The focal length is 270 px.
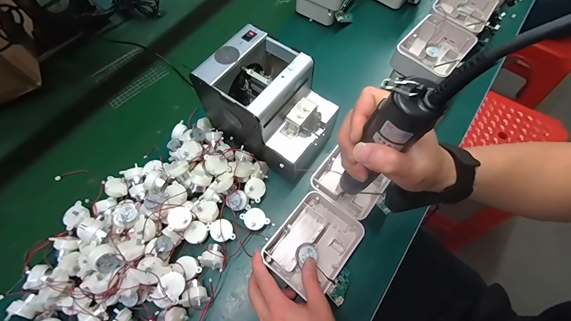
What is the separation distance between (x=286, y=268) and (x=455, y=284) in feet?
0.916

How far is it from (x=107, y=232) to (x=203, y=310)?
0.173 m

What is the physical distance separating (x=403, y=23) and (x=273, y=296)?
63.4 cm

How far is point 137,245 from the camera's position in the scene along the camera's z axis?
0.358 m

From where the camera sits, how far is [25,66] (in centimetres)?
52.4

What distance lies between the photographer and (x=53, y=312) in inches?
14.49

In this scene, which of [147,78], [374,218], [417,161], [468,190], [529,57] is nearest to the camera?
[417,161]

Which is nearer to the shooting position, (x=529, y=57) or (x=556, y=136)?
(x=556, y=136)

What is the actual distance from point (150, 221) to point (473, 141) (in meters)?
0.827

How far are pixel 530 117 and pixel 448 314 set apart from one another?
2.207 feet

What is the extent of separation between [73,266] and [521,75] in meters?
1.820

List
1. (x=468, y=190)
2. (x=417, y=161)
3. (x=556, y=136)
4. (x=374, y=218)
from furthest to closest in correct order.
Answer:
1. (x=556, y=136)
2. (x=374, y=218)
3. (x=468, y=190)
4. (x=417, y=161)

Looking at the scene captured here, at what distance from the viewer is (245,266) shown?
398mm

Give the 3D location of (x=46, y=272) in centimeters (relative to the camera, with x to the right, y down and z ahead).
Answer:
(-33.2, 15.5, 36.9)

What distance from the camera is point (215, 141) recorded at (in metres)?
0.452

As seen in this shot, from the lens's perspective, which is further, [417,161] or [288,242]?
[288,242]

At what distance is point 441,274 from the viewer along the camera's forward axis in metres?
0.440

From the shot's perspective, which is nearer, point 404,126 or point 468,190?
point 404,126

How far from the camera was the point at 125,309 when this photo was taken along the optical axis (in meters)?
0.353

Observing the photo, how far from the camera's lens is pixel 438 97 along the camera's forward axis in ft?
0.549

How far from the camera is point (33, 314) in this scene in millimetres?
354

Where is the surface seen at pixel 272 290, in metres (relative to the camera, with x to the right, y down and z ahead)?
(-0.015, 0.155, 0.319)

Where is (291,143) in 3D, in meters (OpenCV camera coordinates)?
(0.008, -0.025, 0.392)
